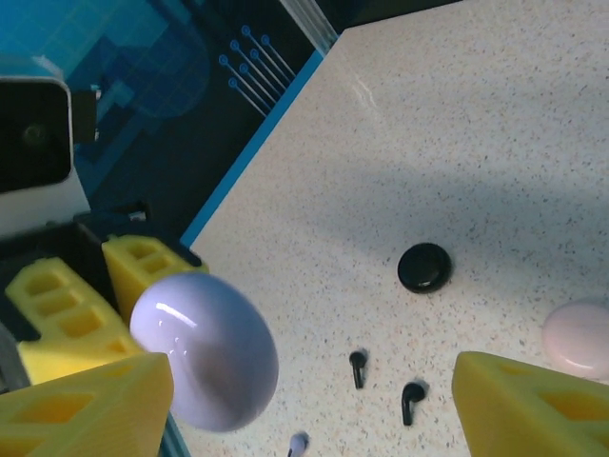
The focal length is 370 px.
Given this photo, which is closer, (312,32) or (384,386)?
(384,386)

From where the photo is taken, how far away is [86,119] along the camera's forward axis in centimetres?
14.9

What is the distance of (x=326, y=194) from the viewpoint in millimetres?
506

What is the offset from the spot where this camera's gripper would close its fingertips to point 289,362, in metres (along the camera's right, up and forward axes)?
(-0.018, -0.103, 0.302)

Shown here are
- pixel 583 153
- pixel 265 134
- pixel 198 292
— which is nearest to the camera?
pixel 198 292

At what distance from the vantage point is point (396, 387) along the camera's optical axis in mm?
310

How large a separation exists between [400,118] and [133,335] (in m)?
0.459

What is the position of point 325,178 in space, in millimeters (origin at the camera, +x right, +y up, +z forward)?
(28, 75, 524)

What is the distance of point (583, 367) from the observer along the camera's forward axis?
227 mm

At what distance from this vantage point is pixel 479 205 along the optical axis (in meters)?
0.352

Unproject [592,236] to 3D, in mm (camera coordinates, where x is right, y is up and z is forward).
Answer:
(216, -3, 278)

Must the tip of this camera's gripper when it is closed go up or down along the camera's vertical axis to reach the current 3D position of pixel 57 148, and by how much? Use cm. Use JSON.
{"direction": "up", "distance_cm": 6.5}

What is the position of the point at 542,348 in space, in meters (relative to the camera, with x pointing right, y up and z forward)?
(0.167, -0.082, 0.260)

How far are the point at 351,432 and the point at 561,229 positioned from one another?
23.9cm

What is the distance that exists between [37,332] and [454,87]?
0.486 meters

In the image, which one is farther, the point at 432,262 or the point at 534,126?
the point at 534,126

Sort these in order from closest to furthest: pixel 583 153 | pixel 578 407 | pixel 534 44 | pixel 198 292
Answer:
pixel 578 407, pixel 198 292, pixel 583 153, pixel 534 44

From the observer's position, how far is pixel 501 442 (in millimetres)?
71

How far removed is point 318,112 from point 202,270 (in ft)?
1.778

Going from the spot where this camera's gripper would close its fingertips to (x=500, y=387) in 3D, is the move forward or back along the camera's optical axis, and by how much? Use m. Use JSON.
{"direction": "back", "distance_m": 0.021}

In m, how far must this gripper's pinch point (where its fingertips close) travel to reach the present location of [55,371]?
0.071

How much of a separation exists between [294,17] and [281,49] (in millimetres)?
66

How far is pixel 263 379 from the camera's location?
9.9cm

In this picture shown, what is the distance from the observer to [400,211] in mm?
408

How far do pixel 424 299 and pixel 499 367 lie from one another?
0.268 metres

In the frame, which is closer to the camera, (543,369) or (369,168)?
(543,369)

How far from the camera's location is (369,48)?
641mm
